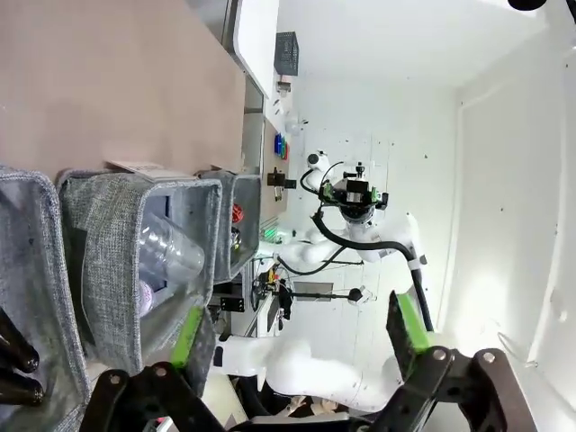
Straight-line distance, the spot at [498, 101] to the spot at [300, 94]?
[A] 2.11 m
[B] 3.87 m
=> [A]
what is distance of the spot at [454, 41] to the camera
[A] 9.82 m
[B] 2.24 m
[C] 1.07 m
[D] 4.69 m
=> [B]
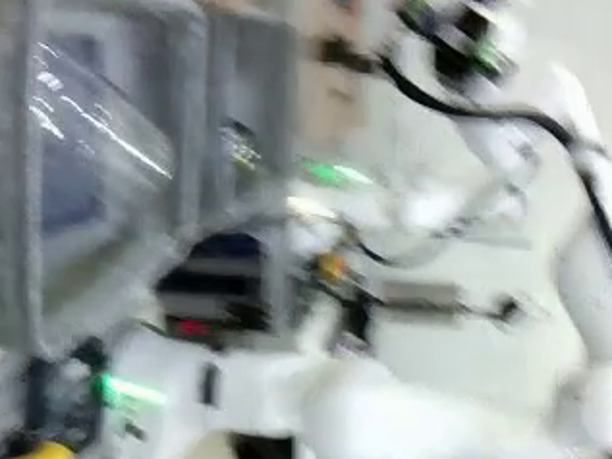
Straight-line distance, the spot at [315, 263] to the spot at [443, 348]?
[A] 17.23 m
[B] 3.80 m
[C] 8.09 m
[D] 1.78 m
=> [D]
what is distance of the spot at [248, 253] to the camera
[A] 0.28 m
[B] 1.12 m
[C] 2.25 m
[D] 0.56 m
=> [C]
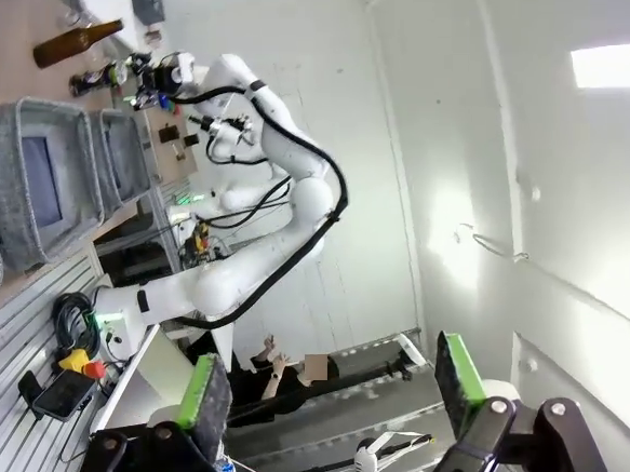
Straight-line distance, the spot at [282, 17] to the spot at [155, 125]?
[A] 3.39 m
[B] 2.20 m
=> [B]
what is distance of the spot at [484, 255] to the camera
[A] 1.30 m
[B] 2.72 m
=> [B]
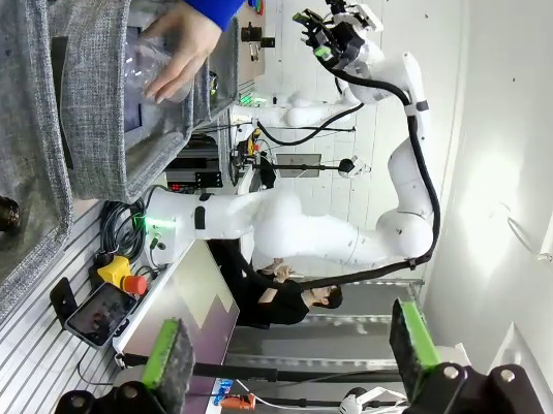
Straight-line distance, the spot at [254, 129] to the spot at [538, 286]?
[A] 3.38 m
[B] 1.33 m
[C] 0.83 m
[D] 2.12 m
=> [D]
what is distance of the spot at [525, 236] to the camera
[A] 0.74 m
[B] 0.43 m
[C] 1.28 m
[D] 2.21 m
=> [D]
